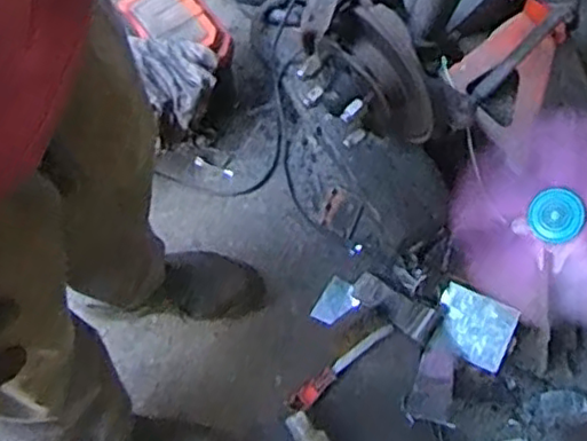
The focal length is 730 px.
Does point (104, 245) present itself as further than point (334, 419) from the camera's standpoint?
No

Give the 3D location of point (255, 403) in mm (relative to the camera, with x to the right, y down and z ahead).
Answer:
(-61, 299, 1193)

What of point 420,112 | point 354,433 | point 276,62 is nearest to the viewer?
point 420,112

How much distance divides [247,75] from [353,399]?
65.9 cm

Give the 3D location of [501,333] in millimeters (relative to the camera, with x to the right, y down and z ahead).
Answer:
(348, 190, 1202)

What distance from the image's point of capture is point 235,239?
132.6 centimetres

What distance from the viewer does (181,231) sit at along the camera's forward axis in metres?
1.33

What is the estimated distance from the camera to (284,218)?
1339 millimetres

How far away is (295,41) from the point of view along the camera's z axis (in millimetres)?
1504

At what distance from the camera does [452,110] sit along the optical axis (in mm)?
950

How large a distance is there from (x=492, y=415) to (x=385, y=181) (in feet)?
1.39

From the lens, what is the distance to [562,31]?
1.17 metres

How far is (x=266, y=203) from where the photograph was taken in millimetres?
1356

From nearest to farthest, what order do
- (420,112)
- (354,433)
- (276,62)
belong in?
(420,112)
(354,433)
(276,62)

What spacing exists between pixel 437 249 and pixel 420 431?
309 millimetres

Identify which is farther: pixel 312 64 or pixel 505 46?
pixel 505 46

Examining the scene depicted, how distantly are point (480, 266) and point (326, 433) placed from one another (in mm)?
376

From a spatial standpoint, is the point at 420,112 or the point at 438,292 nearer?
the point at 420,112

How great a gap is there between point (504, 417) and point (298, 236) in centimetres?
47.1

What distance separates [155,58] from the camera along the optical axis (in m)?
1.23

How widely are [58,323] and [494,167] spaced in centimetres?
85.7

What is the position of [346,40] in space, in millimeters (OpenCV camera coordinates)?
(65, -222, 898)

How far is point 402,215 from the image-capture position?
3.947 ft
